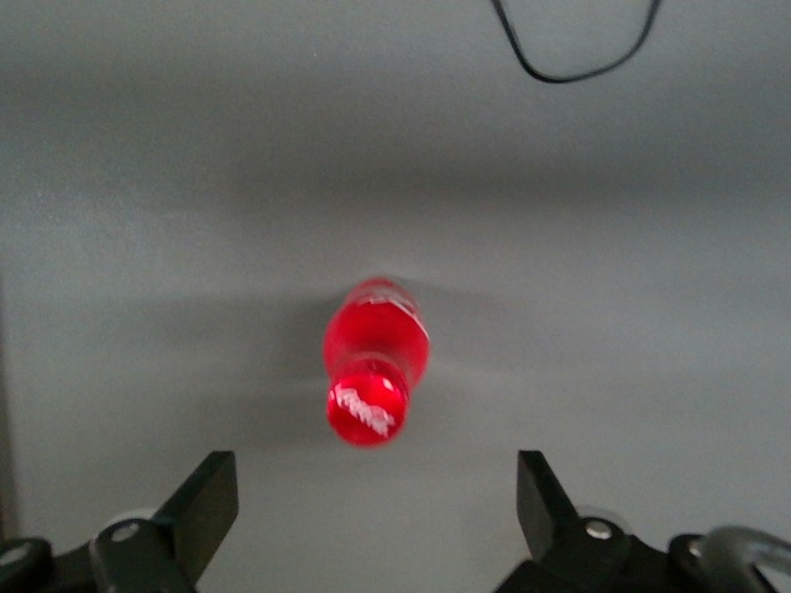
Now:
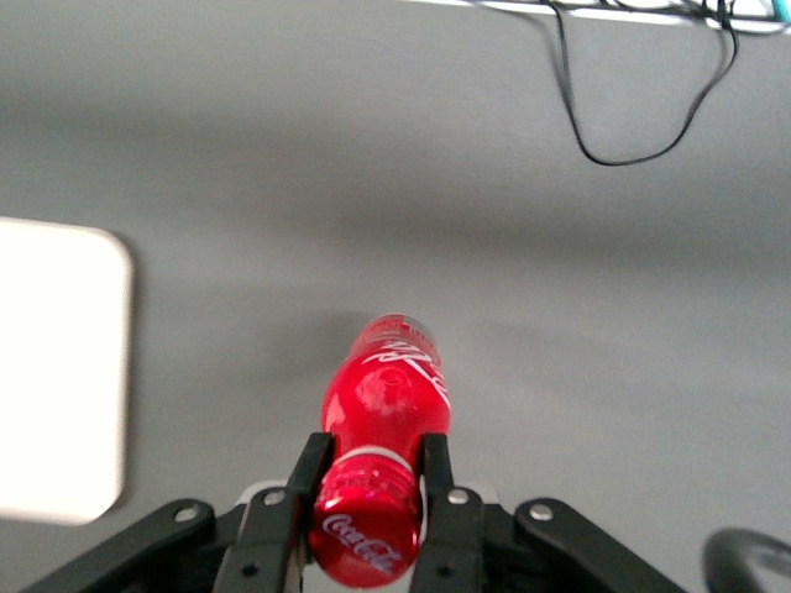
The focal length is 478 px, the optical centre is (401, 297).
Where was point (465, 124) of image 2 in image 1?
[373, 48]
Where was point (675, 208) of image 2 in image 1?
[646, 129]
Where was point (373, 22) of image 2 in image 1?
out of view
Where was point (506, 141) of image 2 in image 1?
[427, 65]
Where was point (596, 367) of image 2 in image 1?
[571, 336]
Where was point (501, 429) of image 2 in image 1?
[463, 425]
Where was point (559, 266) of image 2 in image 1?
[511, 215]
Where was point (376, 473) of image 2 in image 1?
moved
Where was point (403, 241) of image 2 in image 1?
[314, 204]
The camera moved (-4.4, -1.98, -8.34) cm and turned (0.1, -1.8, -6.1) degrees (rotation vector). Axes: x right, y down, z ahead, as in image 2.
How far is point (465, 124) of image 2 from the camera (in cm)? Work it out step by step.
In image 1: (373, 48)
Lens distortion: small
Corrected for the turn = (373, 48) rotated by (-0.1, 1.8, 6.1) degrees = (415, 48)
Parallax in y = 48 − 124 = -76 px
Pixels from centre = 48 − 297 = -249 px
Depth = (focal length × move down − pixels from centre × move ahead) ÷ parallax = (478 × (-1.98) − (-249) × (-8.34)) ÷ (-76) = (-946.44 − 2076.66) ÷ (-76) = -3023.1 ÷ (-76) = 39.8 cm
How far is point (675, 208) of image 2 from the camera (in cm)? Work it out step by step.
In image 1: (646, 129)
Lens distortion: small
Corrected for the turn = (646, 129) rotated by (-0.1, 1.8, 6.1) degrees = (682, 155)
Parallax in y = 155 − 208 = -53 px
Pixels from centre = 155 − 297 = -142 px
Depth = (focal length × move down − pixels from centre × move ahead) ÷ parallax = (478 × (-1.98) − (-142) × (-8.34)) ÷ (-53) = (-946.44 − 1184.28) ÷ (-53) = -2130.72 ÷ (-53) = 40.2 cm
